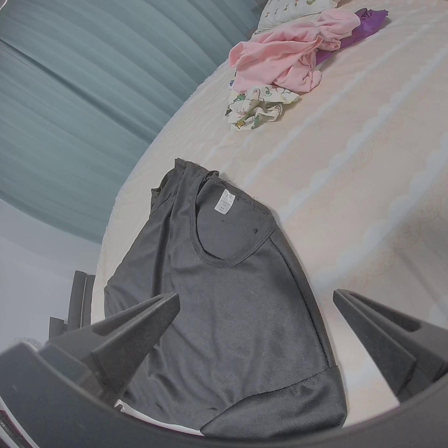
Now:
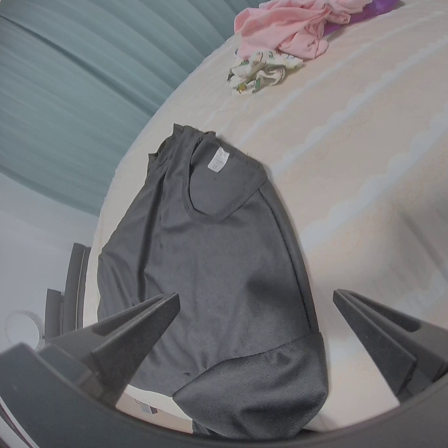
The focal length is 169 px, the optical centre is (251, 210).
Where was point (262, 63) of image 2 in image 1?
[259, 101]
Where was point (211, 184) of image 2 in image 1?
[219, 226]
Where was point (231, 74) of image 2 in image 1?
[229, 110]
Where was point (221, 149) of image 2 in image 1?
[226, 191]
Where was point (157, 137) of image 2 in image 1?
[156, 168]
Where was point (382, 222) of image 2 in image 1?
[385, 265]
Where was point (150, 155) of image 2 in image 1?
[153, 190]
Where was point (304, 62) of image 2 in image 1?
[300, 96]
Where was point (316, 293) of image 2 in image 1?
[331, 333]
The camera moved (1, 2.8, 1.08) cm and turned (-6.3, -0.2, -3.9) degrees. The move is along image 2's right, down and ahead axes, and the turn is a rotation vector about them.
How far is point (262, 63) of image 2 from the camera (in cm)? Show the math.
In image 1: (259, 101)
Lens distortion: too large to triangulate
Depth by eye ≈ 20.2 cm
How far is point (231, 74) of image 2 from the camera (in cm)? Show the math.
In image 1: (229, 110)
Lens distortion: too large to triangulate
Depth by eye ≈ 26.5 cm
